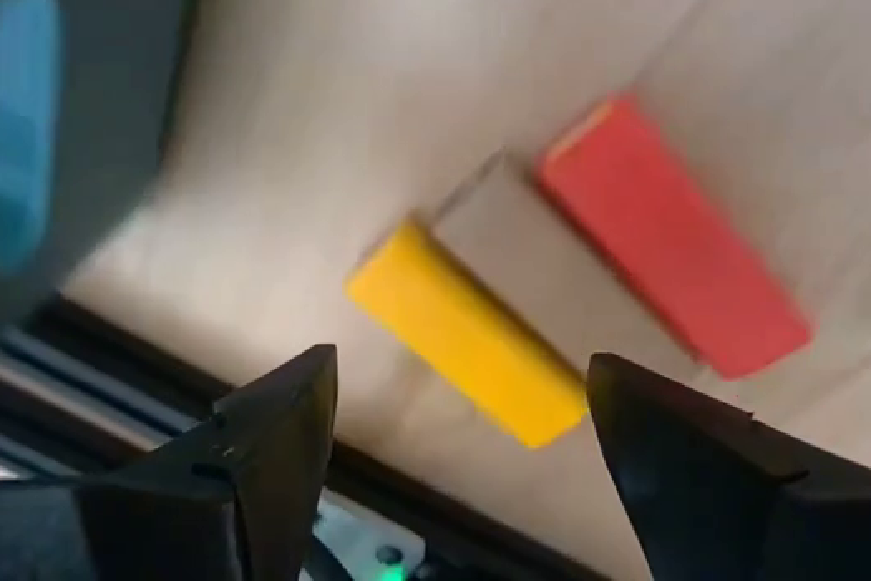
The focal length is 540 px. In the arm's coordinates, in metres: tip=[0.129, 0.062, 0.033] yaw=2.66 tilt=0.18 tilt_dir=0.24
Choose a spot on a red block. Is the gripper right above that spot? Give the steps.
Red block: pixel (617, 183)
Going straight down, the gripper lands at: (483, 296)
Gap right in the image ≈ 0.029 m
Gap up in the image ≈ 0.033 m
Image right, in the arm's axes = (cos(yaw), sin(yaw)) = (cos(2.66), sin(2.66)) = (-0.886, 0.463)
Image up, in the arm's axes = (-sin(yaw), cos(yaw)) = (-0.463, -0.886)
Move = gap right · image right + gap up · image up = 0.029 · (-0.886, 0.463) + 0.033 · (-0.463, -0.886) = (-0.041, -0.016) m
Target = tip + move = (0.129, 0.062) + (-0.041, -0.016) = (0.088, 0.046) m
Length of the move = √((-0.041)² + (-0.016)²) = 0.044 m
Lined up (within 0.02 m)? 0.044 ≥ 0.02, so no
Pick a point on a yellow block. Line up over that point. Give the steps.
Yellow block: pixel (412, 289)
Going straight down, the gripper lands at: (483, 296)
Gap right in the image ≈ -0.019 m
Gap up in the image ≈ 0.002 m
Image right, in the arm's axes = (cos(yaw), sin(yaw)) = (cos(2.66), sin(2.66)) = (-0.886, 0.463)
Image up, in the arm's axes = (-sin(yaw), cos(yaw)) = (-0.463, -0.886)
Move = gap right · image right + gap up · image up = -0.019 · (-0.886, 0.463) + 0.002 · (-0.463, -0.886) = (0.016, -0.011) m
Target = tip + move = (0.129, 0.062) + (0.016, -0.011) = (0.145, 0.051) m
Length of the move = √(0.016² + (-0.011)²) = 0.019 m
Lined up before moving (within 0.02 m)? 0.019 < 0.02, so yes
